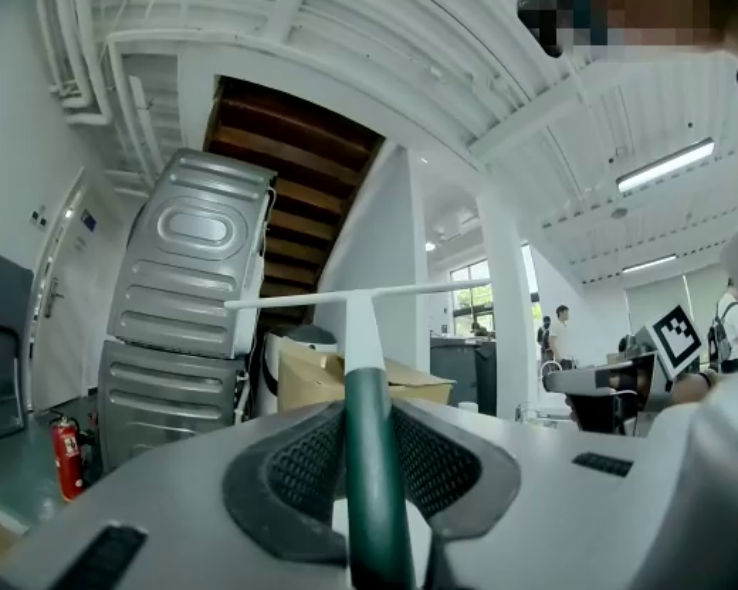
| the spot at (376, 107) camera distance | 112.0 cm |
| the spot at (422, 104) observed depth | 125.8 cm |
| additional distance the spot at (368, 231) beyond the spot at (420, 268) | 56.9 cm |
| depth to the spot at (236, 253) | 74.2 cm |
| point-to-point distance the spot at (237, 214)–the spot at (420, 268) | 94.8 cm |
